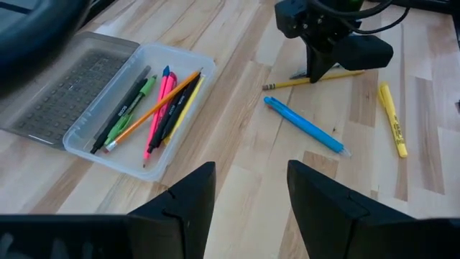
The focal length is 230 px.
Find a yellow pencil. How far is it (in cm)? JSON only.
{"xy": [334, 75], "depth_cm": 39.9}
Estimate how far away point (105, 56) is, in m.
0.42
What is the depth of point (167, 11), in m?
0.51
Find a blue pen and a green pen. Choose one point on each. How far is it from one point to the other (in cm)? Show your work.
Blue pen: at (290, 115), depth ≈ 34.5 cm
Green pen: at (122, 124), depth ≈ 33.5 cm
Gap in the image plane ≈ 24.4 cm
Depth gap = 34.5 − 33.5 = 1.0 cm
Distance = √(gap in the image plane² + depth gap²) = √(24.4² + 1.0²) = 24.4 cm
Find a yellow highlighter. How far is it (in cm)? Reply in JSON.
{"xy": [385, 97], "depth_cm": 36.8}
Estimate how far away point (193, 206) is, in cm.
6.9
